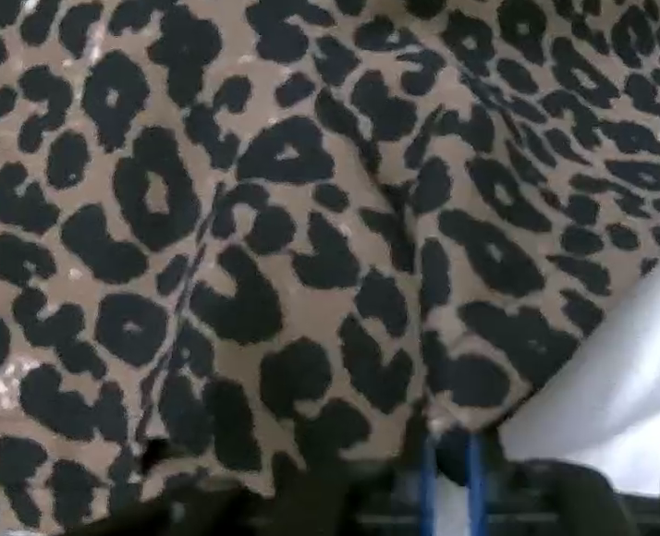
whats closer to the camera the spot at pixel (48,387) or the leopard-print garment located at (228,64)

the spot at pixel (48,387)

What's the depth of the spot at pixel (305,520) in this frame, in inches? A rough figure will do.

3 inches

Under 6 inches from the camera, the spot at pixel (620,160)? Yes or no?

no

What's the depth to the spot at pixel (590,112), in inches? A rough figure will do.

9 inches

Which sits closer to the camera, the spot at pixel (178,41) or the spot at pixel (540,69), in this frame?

the spot at pixel (178,41)

